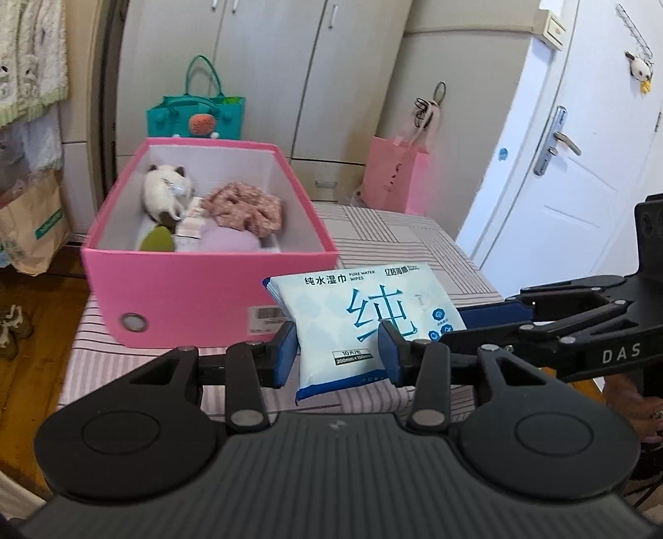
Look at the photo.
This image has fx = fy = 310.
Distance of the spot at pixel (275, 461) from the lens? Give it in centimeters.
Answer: I'd estimate 4.6 cm.
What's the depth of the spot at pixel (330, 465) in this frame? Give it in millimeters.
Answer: I'd estimate 45 mm.
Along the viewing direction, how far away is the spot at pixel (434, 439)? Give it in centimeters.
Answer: About 5.1 cm.
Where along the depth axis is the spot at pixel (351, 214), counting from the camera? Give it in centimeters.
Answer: 56.8 cm, roughly.
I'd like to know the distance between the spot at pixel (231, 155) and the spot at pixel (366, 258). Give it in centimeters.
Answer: Looks like 25.8 cm.
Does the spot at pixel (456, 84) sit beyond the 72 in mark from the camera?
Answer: No
